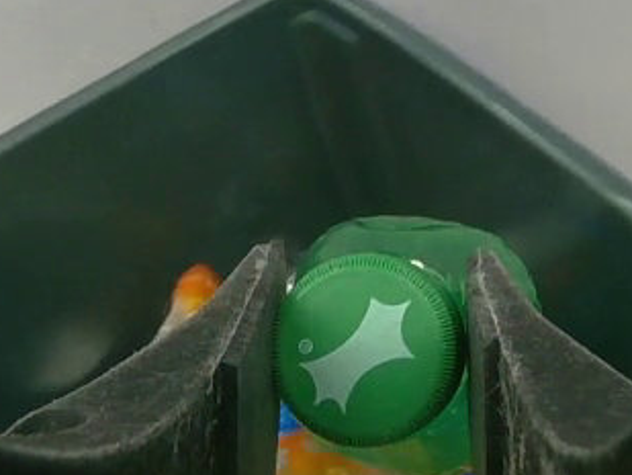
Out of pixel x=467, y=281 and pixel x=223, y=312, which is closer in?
pixel x=223, y=312
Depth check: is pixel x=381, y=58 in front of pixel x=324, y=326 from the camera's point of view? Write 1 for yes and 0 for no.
0
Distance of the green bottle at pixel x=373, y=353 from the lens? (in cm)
12.1cm
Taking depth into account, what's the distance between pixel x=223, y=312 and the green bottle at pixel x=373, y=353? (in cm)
2.4cm
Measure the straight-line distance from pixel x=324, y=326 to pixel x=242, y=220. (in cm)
29.7cm
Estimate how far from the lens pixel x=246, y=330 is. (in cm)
10.8cm
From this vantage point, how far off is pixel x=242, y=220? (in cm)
41.8cm
